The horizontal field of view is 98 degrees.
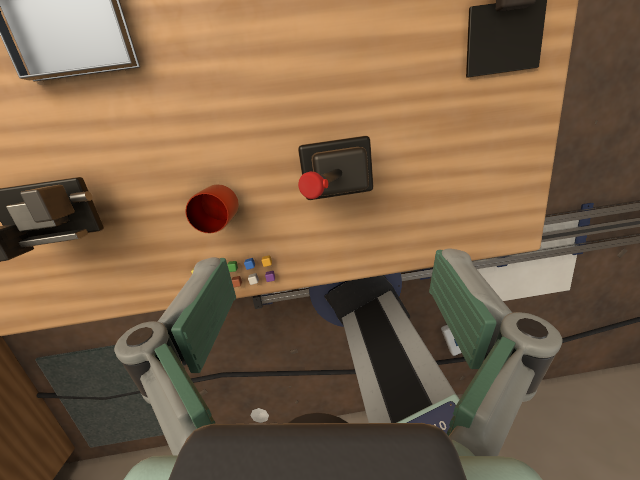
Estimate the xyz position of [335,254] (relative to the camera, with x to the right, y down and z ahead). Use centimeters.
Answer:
(3.5, 3.3, 63.4)

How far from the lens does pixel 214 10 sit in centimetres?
46.5

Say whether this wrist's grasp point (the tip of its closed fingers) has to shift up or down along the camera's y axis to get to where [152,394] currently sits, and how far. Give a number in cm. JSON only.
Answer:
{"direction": "down", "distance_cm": 2.9}

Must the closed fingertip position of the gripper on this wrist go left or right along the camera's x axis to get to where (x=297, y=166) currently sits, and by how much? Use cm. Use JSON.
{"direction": "left", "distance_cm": 5.0}

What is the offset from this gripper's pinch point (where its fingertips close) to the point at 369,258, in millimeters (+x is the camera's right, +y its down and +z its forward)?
(109, 26, 509)

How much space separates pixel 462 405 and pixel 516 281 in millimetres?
1935

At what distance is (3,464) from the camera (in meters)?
1.406

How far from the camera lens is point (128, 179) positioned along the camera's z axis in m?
0.543

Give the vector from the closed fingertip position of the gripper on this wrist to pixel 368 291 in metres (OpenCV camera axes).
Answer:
(0.218, 0.220, 1.148)

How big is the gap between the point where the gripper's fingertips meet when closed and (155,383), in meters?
0.079

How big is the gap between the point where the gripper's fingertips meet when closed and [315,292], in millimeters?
1167

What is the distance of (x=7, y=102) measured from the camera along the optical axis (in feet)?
1.590

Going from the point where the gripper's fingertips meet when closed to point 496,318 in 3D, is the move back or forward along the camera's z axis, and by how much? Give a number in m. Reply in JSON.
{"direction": "back", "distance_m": 0.042}

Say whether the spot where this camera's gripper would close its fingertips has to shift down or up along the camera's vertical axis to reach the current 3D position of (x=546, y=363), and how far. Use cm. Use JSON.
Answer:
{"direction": "down", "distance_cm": 1.9}

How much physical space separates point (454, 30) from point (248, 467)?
66.8 centimetres

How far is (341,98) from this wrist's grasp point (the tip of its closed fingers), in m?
0.483

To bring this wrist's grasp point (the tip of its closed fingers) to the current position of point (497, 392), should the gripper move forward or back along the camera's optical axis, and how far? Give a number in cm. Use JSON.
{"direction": "back", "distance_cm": 6.6}

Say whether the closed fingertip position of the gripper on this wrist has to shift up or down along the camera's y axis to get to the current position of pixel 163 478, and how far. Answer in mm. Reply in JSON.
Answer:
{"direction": "down", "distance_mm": 23}

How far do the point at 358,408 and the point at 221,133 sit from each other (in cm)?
195.9

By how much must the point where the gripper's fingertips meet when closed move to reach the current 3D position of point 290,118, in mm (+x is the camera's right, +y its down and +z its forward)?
(-61, -247, 395)
